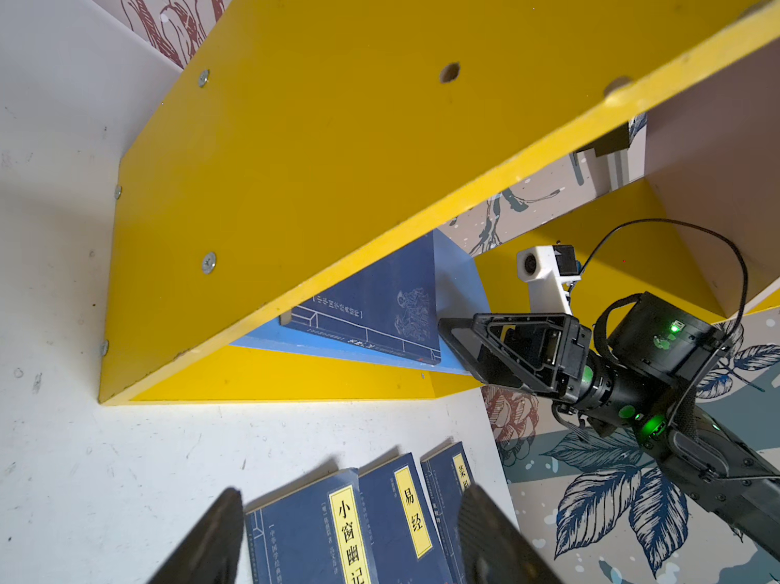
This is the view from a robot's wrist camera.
In a straight line, how far is the yellow label near x=406, y=485 from the fingertips?
1. 391.7 cm 2. 183.1 cm 3. 85.5 cm 4. 40.0 cm
4
Along the line the hand is pointing, how far ahead of the fingertips does the shelved navy book near x=375, y=311 lie?
1. 58.2 cm 2. 109.8 cm 3. 16.4 cm 4. 30.9 cm
3
Is the shelved navy book near x=375, y=311 to the gripper's left or to its right?
1. right 2. left
1
